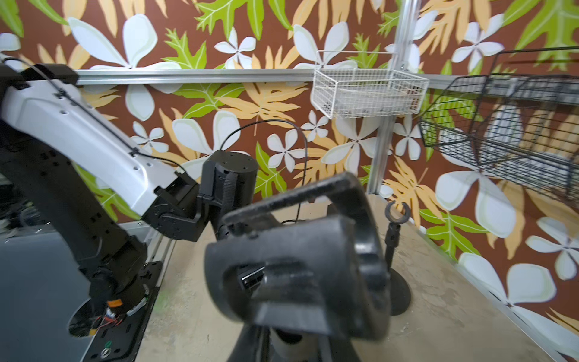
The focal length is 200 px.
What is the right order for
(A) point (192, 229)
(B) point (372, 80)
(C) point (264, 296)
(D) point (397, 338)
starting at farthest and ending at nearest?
(B) point (372, 80) → (D) point (397, 338) → (A) point (192, 229) → (C) point (264, 296)

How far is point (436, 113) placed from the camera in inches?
21.81

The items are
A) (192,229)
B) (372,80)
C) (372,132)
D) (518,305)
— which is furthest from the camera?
(372,132)

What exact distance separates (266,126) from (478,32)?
0.540m

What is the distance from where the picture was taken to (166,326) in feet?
1.304

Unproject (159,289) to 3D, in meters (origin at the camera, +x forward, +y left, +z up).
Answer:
(0.466, 0.297, -0.233)

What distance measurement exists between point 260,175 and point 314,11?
0.470m

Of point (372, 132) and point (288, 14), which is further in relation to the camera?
point (372, 132)

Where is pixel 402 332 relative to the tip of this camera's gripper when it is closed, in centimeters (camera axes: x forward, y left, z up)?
(28.9, -21.5, -21.7)

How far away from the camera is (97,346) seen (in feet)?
1.176

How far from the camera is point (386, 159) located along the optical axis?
77.3 cm

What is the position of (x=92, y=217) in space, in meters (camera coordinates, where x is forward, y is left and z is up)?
(0.329, 0.318, -0.055)

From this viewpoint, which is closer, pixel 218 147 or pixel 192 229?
pixel 192 229

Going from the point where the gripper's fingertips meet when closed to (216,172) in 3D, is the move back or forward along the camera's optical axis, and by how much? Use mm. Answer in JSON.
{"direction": "forward", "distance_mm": 166}

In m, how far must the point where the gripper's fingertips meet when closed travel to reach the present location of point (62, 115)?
0.323

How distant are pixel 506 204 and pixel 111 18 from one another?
0.939 meters

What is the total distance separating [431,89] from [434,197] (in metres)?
0.281

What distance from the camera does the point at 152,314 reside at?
0.417 m

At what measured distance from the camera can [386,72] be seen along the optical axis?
2.088 feet

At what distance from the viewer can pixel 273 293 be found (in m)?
0.067

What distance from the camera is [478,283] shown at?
48.6cm

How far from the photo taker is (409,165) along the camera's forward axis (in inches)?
26.49

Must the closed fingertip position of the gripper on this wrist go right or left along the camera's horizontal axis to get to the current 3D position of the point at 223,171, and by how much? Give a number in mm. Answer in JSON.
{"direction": "left", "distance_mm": 82}

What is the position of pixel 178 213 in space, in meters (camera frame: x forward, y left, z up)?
(0.278, 0.150, -0.041)

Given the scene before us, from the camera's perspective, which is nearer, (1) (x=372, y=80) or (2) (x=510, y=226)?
(2) (x=510, y=226)

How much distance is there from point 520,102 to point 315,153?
1.597 ft

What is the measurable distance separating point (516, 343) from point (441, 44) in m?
0.622
